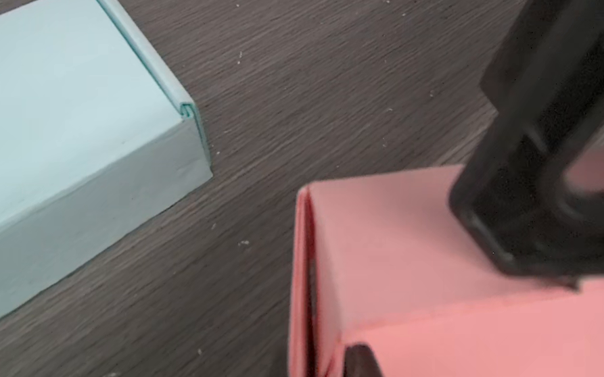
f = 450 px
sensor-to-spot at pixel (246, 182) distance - 8 inches
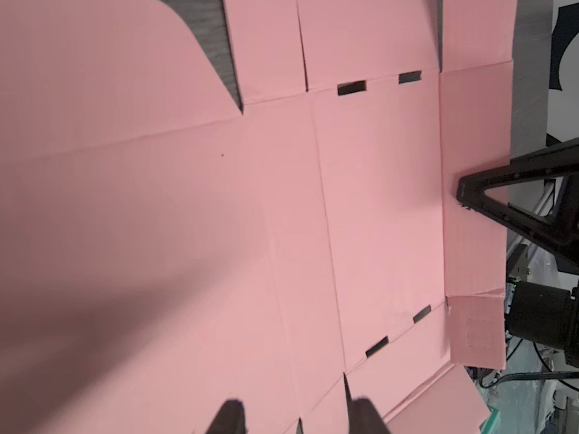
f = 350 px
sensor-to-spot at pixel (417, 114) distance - 8 inches
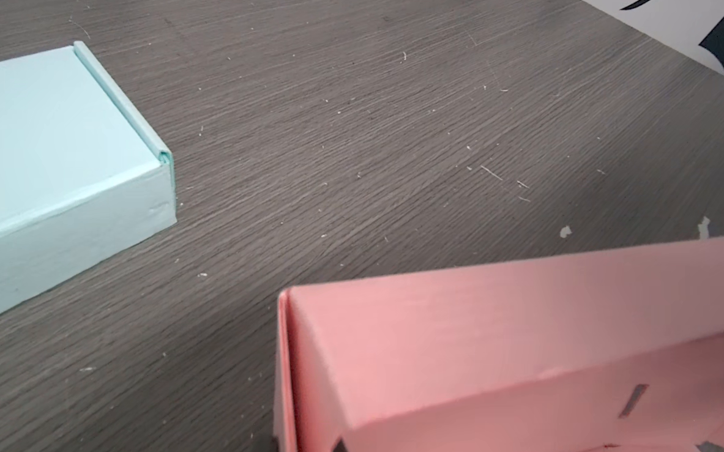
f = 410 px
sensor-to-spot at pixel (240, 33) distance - 13 inches
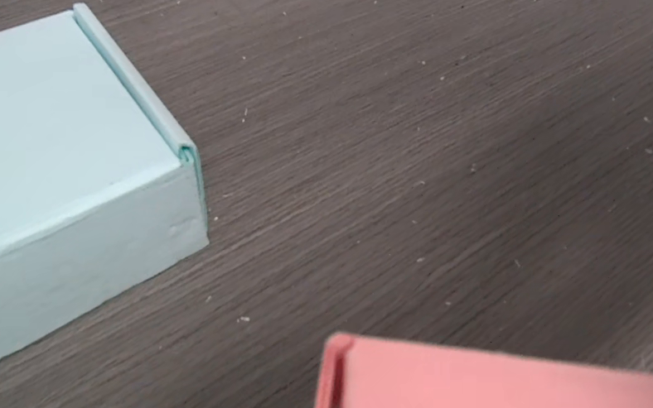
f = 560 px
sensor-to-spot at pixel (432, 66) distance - 11 inches
